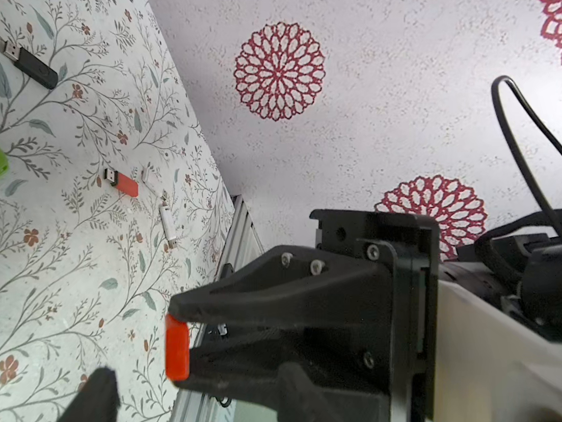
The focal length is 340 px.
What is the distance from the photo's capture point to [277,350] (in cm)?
15.0

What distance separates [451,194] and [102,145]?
0.707 meters

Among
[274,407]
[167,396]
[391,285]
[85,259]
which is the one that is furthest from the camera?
[167,396]

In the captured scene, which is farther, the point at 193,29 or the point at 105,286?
the point at 193,29

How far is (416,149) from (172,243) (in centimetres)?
53.5

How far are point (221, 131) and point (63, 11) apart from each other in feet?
1.368

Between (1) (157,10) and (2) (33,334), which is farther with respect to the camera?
(1) (157,10)

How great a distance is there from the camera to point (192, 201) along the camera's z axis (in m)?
0.547

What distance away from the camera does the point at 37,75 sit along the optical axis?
0.911ft

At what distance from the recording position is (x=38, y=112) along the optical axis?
0.277 meters

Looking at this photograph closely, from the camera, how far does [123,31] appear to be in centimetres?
45.6

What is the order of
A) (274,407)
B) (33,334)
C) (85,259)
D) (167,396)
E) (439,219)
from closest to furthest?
1. (274,407)
2. (33,334)
3. (85,259)
4. (167,396)
5. (439,219)

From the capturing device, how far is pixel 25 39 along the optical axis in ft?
0.911

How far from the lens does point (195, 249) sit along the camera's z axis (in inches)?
20.38

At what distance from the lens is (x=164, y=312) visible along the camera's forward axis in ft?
1.310

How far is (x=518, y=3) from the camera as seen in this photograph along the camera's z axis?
2.081 ft

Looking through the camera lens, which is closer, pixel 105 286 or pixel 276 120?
pixel 105 286

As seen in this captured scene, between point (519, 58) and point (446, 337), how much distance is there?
0.687 metres

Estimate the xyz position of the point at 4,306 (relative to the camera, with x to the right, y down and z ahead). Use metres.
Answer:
(-0.197, 0.065, 0.213)

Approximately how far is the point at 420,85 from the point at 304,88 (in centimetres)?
20.8

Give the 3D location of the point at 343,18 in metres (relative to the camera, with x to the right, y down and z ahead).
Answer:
(0.106, -0.326, 0.638)

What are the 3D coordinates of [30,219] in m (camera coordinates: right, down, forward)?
(-0.206, 0.007, 0.246)

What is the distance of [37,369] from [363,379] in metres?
0.230
